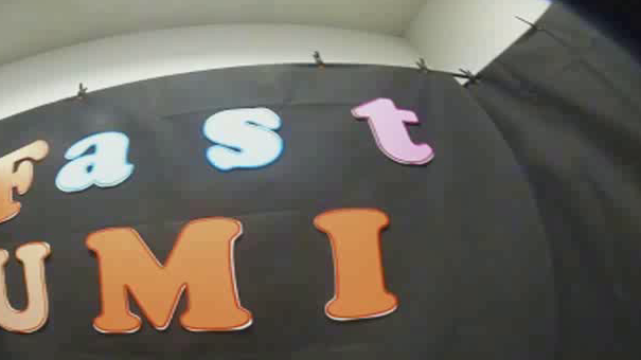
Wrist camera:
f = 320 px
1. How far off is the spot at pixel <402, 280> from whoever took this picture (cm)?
The camera is 74.3 centimetres from the spot at pixel <402, 280>.
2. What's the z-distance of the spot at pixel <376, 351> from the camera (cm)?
Maybe 67.9 centimetres.
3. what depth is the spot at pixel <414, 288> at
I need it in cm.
Maybe 74.1 centimetres.
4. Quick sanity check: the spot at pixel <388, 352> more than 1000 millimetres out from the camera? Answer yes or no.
No.
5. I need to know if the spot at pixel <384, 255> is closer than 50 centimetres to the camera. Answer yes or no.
No.
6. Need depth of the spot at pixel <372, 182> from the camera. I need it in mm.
Around 817 millimetres.
